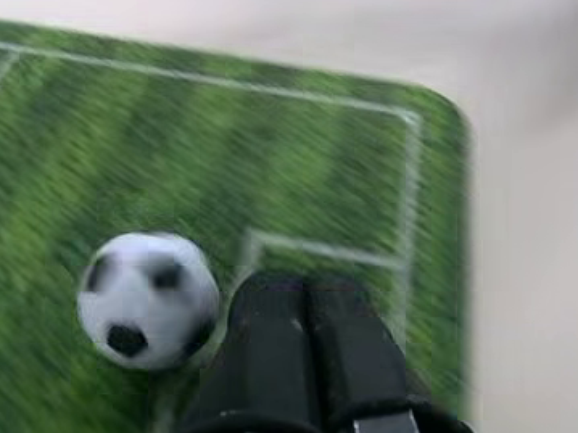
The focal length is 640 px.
distance from camera to the spot at pixel (522, 371)?
=> About 4.5 inches
What's the as-the-crow-flies distance from the spot at pixel (528, 211) to the spot at pixel (224, 31)?
=> About 4.0 inches
Guess how far the spot at pixel (300, 118) is from the lens.
=> About 6.3 inches
how far the spot at pixel (495, 118) from the spot at pixel (33, 189)
=> About 4.5 inches
whether the spot at pixel (224, 31) is farther from the viewer than the spot at pixel (367, 322)
Return a boolean.
=> True
Give me the direct distance from the spot at pixel (300, 118) to the spot at pixel (367, 322).
=> About 3.4 inches
